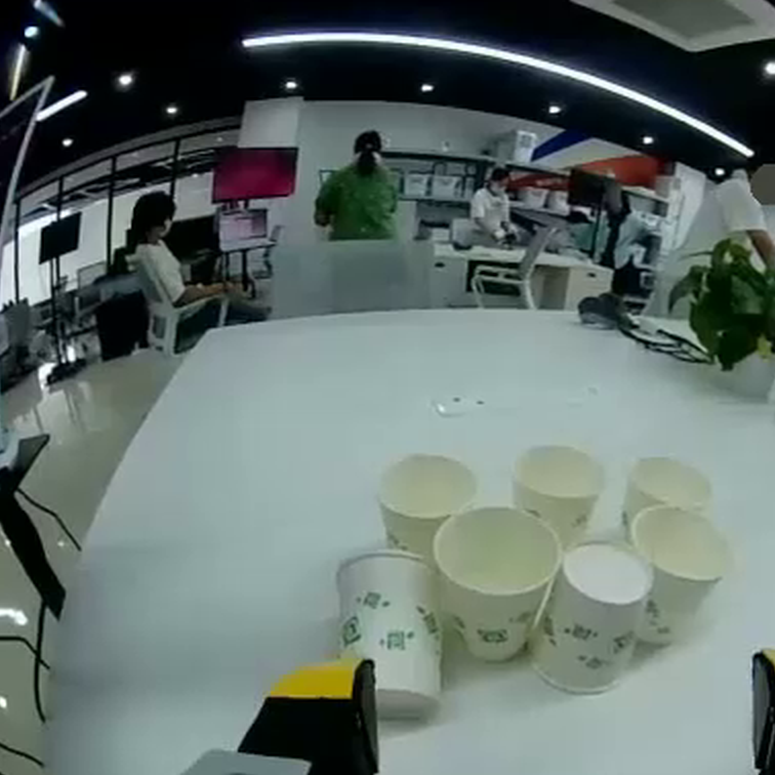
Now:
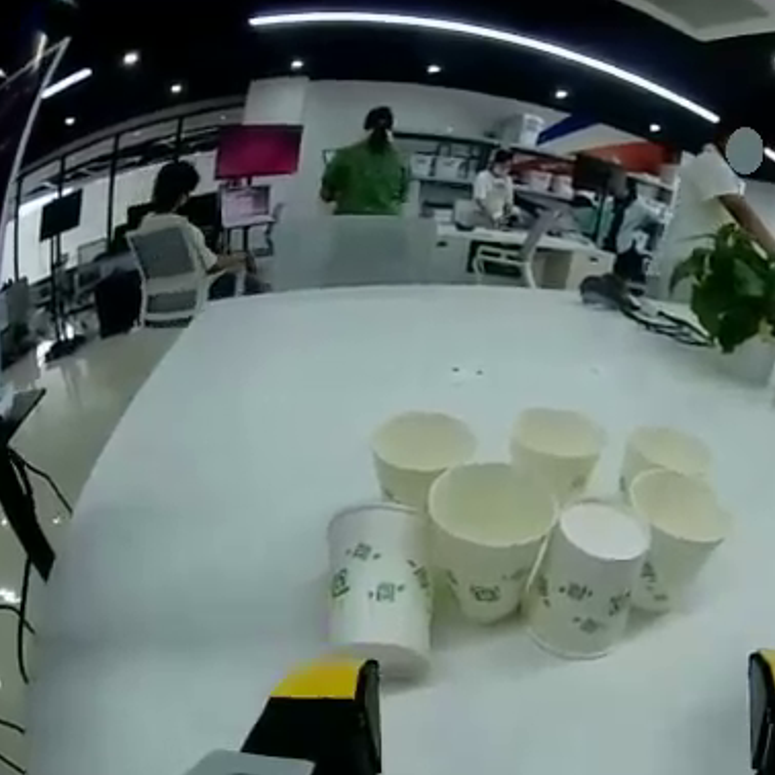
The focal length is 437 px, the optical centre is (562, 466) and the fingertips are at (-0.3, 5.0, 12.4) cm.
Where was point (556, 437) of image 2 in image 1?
[558, 478]
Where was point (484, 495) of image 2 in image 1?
[488, 542]
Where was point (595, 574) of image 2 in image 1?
[599, 616]
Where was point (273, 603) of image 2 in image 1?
[281, 644]
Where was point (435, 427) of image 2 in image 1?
[438, 471]
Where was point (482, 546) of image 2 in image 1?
[488, 594]
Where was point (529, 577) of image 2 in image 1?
[535, 618]
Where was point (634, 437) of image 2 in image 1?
[635, 472]
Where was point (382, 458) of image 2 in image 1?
[387, 505]
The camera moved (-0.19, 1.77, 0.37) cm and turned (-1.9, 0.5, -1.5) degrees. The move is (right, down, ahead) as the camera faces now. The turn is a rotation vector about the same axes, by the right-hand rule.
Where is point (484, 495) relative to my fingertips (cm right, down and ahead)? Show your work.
Same point in image 1: (488, 542)
Lens distortion: small
Without the rotation = (488, 542) rotated by (1.9, -0.5, 1.5) degrees = (483, 525)
Disparity in y = 525 − 495 = 30 px
Pixels from centre = 525 − 466 = 59 px
Depth = (focal length × move down − pixels from centre × move ahead) ÷ disparity = (437 × 1.77 − 59 × 0.37) ÷ 30 = (773.49 − 21.83) ÷ 30 = 751.66 ÷ 30 = 25.1 cm
Right of the camera = (x − centre x) × depth ÷ focal length = (484 − 562) × 25.1 ÷ 437 = -4.5 cm
Down from the camera = (y − centre y) × depth ÷ focal length = (495 − 466) × 25.1 ÷ 437 = 1.7 cm
Offset = (right, down, depth) − fingertips = (-4.5, 1.7, 25.1) − (-0.3, 5.0, 12.4) = (-4.2, -3.3, 12.7) cm
Between the fingers? no
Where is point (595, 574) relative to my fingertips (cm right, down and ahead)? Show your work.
Same point in image 1: (599, 616)
Lens distortion: too large to triangulate
Depth by eye ≈ 22.7 cm
Right of the camera ≈ 1.8 cm
Down from the camera ≈ 5.8 cm
Offset = (right, down, depth) − fingertips = (1.8, 5.8, 22.7) − (-0.3, 5.0, 12.4) = (2.1, 0.8, 10.3) cm
Between the fingers? no
